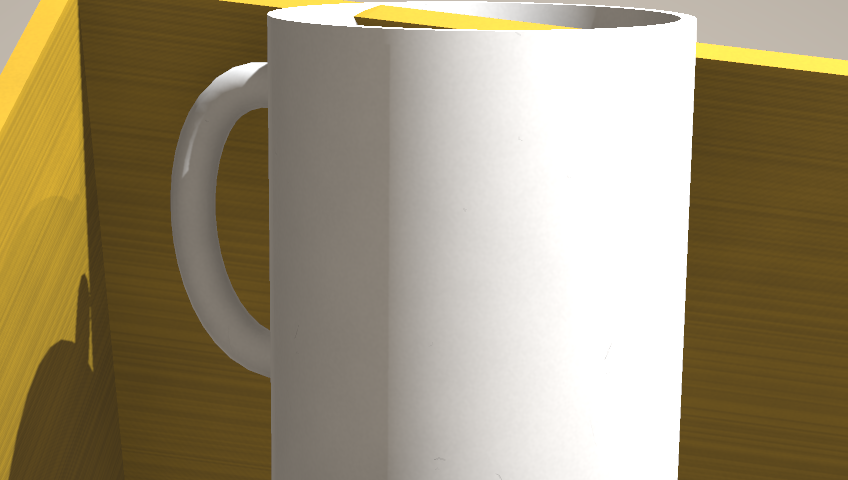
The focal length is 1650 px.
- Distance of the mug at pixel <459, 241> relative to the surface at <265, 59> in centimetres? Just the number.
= 9.2
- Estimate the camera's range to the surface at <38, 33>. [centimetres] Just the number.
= 34.0
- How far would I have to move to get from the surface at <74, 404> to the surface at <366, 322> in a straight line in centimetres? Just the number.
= 12.6
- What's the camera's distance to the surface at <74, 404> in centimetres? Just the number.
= 39.8
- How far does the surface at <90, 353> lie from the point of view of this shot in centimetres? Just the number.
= 40.8
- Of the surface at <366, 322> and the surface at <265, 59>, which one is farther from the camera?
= surface at <265, 59>
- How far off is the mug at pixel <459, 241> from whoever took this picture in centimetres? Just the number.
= 29.0
